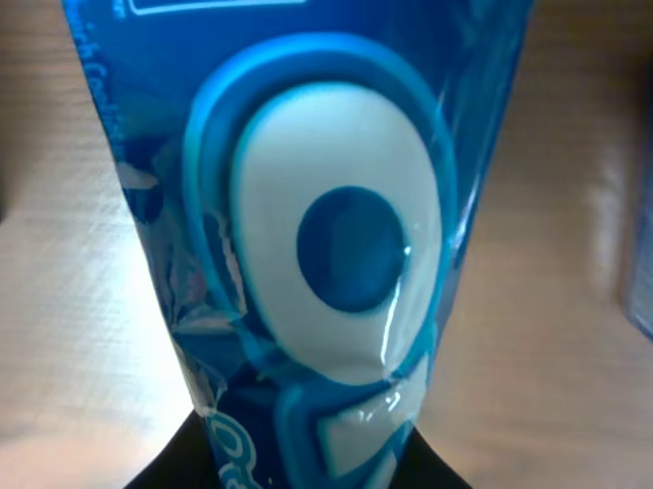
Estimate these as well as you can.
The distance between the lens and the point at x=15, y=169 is 12.4 centimeters.
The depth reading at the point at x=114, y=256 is 13.5 centimeters.
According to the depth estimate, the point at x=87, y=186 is 12.6 centimeters from the camera.
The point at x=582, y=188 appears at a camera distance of 12.7 centimeters.
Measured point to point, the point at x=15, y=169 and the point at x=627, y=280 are 18.6 centimeters apart.
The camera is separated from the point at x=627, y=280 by 13.8 centimeters.
